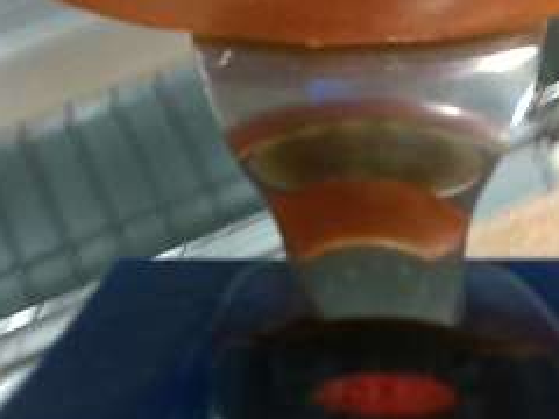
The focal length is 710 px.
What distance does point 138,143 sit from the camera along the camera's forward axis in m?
0.262

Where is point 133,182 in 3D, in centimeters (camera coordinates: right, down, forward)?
(-5.3, -1.0, 25.9)

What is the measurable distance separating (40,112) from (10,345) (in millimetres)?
151

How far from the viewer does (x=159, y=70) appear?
176 mm

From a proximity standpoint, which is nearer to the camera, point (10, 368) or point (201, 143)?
point (201, 143)

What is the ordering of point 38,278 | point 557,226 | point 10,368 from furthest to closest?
point 557,226, point 10,368, point 38,278

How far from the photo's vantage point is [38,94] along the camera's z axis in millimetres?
167

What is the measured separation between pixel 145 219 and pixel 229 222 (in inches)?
1.18

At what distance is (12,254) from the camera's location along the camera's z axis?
0.839 ft

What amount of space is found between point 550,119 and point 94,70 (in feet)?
0.710

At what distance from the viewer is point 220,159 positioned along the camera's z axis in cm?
26.0

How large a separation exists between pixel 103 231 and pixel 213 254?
0.135ft

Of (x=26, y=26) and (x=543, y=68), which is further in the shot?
(x=543, y=68)

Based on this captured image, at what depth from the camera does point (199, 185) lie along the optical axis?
259 millimetres

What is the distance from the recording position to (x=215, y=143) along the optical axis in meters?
0.262

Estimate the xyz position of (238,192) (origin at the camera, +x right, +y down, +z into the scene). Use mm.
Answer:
(-15, -6, 259)

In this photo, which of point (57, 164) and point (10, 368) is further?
point (10, 368)

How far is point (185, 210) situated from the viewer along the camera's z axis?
0.257 meters

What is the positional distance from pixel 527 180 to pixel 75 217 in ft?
0.653

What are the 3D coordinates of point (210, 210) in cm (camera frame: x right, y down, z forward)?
(-2.5, 0.0, 25.8)

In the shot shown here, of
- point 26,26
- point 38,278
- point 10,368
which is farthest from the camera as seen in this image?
point 10,368

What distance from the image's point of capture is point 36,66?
160mm

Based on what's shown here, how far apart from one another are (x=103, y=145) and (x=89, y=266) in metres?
0.045
